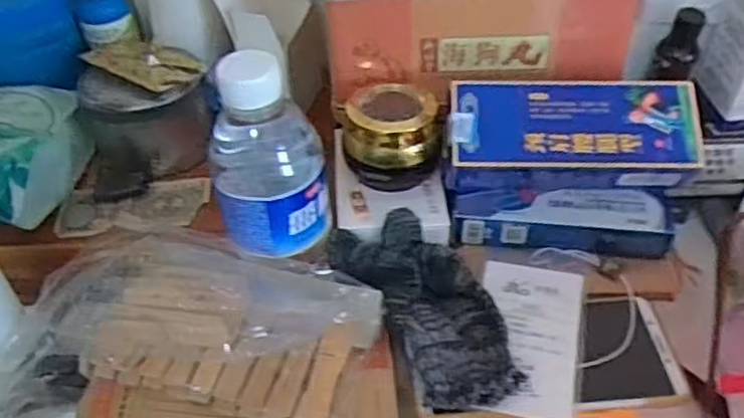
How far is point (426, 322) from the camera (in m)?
0.391
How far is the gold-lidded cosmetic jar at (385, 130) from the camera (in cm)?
47.1
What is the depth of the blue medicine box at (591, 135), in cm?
44.9
